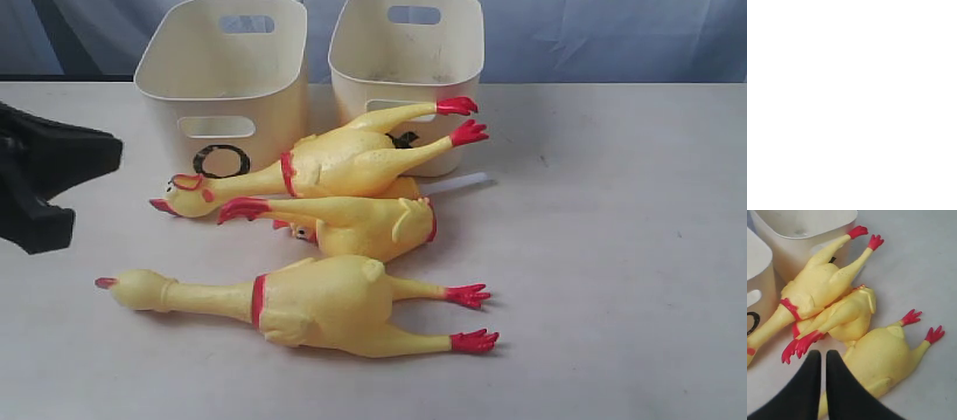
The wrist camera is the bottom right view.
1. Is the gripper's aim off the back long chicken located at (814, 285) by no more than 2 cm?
No.
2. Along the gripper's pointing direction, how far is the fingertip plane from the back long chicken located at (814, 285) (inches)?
10.5 in.
